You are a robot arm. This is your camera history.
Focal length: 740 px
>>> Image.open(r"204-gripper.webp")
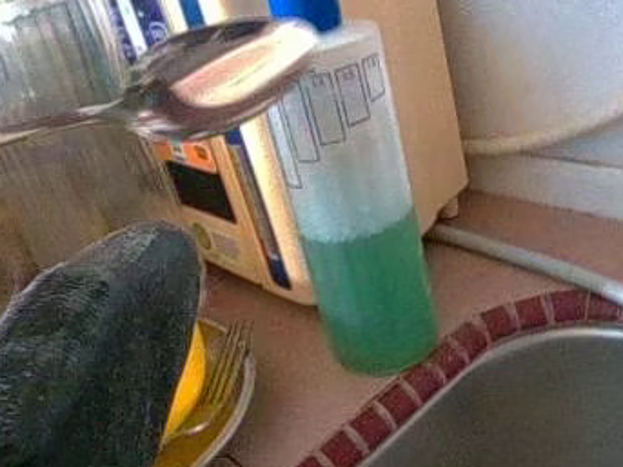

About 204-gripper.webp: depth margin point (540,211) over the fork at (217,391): 121 millimetres.
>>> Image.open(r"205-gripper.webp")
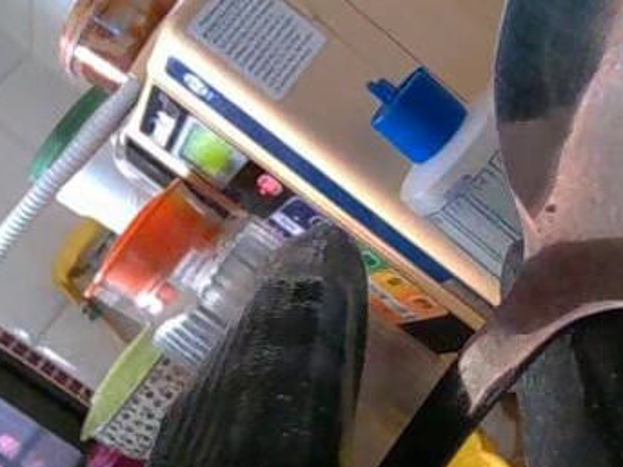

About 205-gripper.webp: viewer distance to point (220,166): 390 millimetres.
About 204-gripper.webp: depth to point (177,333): 92 millimetres.
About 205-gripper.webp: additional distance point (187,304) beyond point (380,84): 107 millimetres.
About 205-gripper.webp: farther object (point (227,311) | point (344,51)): Point (227,311).
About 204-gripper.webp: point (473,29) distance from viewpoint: 461 millimetres.
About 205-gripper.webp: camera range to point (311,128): 313 millimetres.
